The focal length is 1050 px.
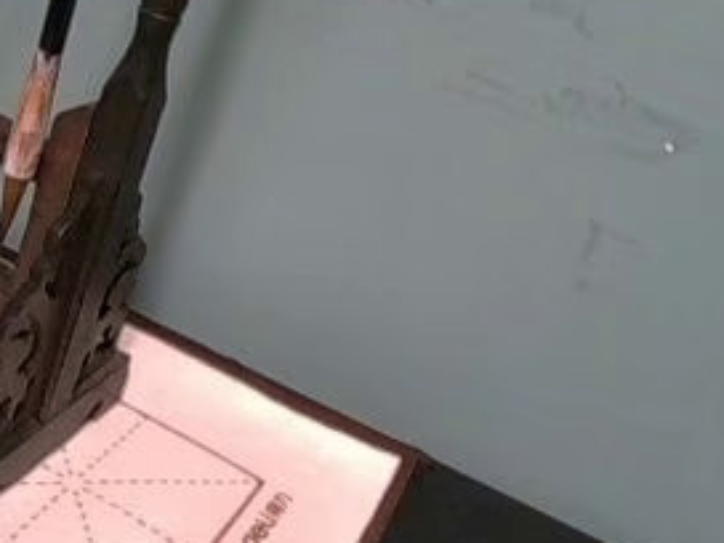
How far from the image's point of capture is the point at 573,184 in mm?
396

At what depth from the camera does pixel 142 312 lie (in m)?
0.448

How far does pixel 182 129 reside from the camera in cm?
42.6

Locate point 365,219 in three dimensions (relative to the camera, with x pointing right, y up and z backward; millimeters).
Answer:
(1, 21, -418)

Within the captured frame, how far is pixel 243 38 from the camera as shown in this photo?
16.07 inches

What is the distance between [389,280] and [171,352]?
0.307 ft

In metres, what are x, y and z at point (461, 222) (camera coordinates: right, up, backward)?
(0.038, 0.019, -0.410)

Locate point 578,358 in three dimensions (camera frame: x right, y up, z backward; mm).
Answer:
(84, -34, -416)

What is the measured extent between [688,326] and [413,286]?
0.105m

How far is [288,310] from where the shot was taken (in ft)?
1.436

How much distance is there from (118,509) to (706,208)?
9.17 inches

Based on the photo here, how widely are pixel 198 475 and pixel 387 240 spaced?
119 mm

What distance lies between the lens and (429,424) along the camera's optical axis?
0.439 metres

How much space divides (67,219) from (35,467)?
0.316 feet

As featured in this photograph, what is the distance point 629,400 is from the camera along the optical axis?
1.366 ft

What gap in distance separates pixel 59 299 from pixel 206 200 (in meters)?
0.137

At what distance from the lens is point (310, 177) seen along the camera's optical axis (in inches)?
16.47

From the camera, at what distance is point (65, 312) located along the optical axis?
1.004ft
